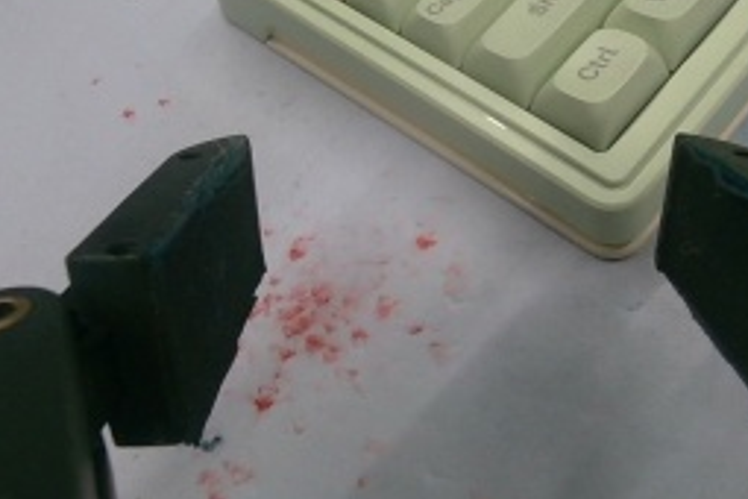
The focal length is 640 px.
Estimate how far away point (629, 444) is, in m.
0.117
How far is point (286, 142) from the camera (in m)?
0.174
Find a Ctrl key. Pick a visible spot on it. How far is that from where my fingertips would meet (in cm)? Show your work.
Where the fingertips would meet: at (457, 193), depth ≈ 10.8 cm
Ctrl key: at (594, 95), depth ≈ 11.9 cm
Forward = object depth - fingertip depth = 11.9 - 10.8 = 1.1 cm
Right of the fingertips ≈ 2.6 cm
Down from the fingertips ≈ -1.9 cm
Total distance = √(forward² + right² + down²) = √(1.1² + 2.6² + (-1.9)²) = 3.4 cm
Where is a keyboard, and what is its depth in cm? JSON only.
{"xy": [558, 13], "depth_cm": 13.0}
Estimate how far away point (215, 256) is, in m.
0.088
